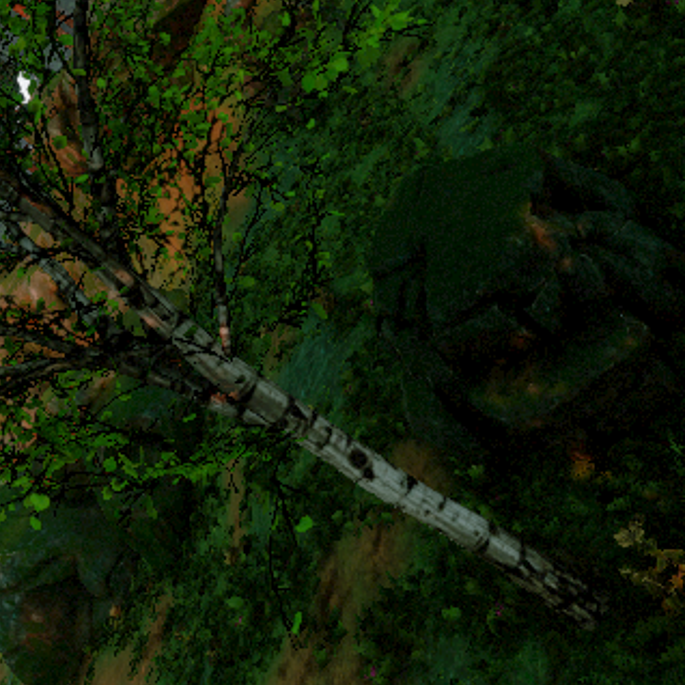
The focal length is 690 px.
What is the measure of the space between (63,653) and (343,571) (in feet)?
51.0

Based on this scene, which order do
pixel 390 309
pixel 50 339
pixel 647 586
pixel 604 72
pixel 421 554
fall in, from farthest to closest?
pixel 604 72 → pixel 421 554 → pixel 390 309 → pixel 647 586 → pixel 50 339

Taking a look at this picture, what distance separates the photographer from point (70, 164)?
2483 centimetres

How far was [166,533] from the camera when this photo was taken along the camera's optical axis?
60.3 feet

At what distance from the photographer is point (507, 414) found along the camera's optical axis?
8.12m

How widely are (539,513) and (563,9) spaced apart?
892 centimetres

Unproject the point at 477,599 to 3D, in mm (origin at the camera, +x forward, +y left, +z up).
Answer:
(8878, -1373, -2749)

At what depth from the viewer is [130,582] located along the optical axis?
838 inches

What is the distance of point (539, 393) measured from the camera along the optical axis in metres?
7.90

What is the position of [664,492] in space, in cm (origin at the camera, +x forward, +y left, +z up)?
(782, -299, -131)

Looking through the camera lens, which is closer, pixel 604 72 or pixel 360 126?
pixel 604 72

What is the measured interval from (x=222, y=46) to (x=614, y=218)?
15.7 ft

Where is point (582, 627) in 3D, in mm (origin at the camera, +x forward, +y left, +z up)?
(7754, -2141, -2568)

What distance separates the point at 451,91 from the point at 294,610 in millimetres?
10108

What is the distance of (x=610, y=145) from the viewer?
10.4 m

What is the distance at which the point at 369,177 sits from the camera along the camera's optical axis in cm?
1509

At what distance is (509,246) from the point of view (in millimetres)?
7726

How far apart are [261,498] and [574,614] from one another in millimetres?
7470

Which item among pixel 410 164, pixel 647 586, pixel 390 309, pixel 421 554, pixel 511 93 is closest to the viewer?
pixel 647 586

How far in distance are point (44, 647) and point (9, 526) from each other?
378 centimetres

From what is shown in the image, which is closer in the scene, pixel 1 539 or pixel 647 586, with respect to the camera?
pixel 647 586

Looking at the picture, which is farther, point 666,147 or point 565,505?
point 666,147

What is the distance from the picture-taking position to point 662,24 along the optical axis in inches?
414
